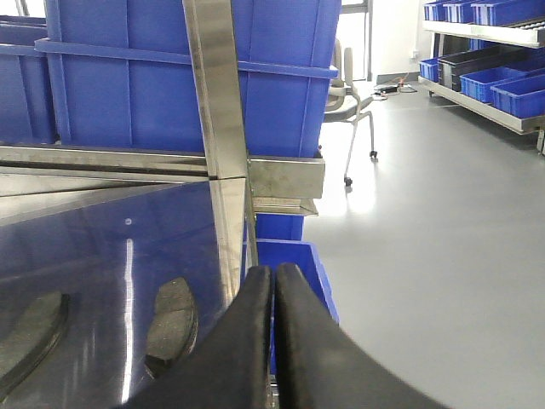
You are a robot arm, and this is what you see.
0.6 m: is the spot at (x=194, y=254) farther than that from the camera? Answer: Nope
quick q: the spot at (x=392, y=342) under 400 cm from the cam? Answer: Yep
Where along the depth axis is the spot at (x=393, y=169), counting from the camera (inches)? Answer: It's about 141.1 in away.
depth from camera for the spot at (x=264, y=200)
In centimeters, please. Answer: About 83.7 cm.
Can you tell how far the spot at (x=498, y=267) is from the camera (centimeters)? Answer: Maybe 232.0 cm.
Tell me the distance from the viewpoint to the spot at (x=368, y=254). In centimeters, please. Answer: That's 248.7 cm.
